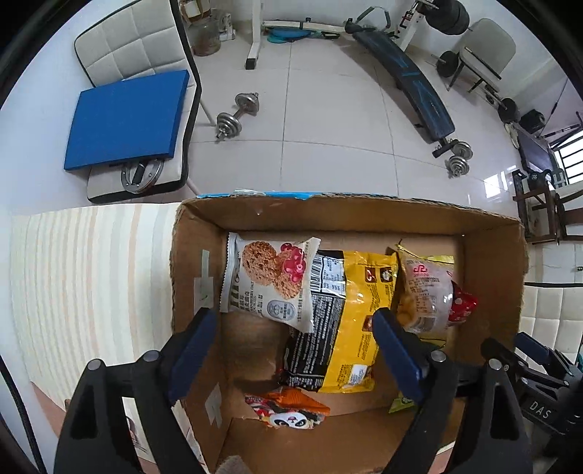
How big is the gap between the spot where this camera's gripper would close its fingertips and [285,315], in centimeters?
6.4

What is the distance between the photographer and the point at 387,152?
3.467 ft

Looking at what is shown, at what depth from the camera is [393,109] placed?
1089 millimetres

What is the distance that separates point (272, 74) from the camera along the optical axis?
3.504 feet

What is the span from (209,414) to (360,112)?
1384 millimetres

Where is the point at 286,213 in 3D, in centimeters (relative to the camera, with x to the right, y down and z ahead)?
(-0.5, -2.6, 16.7)

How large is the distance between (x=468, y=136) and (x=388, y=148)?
846mm

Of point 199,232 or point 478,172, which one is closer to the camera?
point 199,232

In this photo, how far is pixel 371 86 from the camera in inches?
43.19

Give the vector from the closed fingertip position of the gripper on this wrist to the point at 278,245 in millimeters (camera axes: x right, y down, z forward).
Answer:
(-13, -37, 70)

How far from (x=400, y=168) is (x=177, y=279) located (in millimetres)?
1217

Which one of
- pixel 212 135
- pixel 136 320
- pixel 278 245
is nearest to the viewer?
pixel 278 245

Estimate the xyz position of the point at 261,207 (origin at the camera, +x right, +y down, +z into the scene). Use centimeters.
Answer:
(-2.1, -2.8, 15.0)

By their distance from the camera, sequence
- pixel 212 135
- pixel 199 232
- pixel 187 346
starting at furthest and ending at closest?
pixel 212 135 > pixel 199 232 > pixel 187 346

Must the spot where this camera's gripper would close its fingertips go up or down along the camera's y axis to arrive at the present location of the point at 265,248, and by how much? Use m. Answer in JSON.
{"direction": "up", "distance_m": 0.034}

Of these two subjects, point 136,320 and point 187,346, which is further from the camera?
point 136,320

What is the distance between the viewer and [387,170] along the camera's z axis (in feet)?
3.438

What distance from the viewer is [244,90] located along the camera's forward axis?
104.7 centimetres

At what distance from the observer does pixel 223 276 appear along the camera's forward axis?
23.2cm

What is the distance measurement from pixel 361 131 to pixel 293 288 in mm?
1156

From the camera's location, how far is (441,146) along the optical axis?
107.4 centimetres

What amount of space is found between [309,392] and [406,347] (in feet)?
0.679

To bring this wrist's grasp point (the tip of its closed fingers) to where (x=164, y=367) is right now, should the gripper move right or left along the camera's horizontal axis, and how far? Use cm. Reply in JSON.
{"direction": "left", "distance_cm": 4.6}

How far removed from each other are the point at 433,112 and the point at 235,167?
1209 millimetres

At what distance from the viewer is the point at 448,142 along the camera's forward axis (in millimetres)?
1078

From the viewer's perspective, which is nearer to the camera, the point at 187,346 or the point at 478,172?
the point at 187,346

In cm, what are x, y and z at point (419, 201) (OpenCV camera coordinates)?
(9.0, -3.2, 13.7)
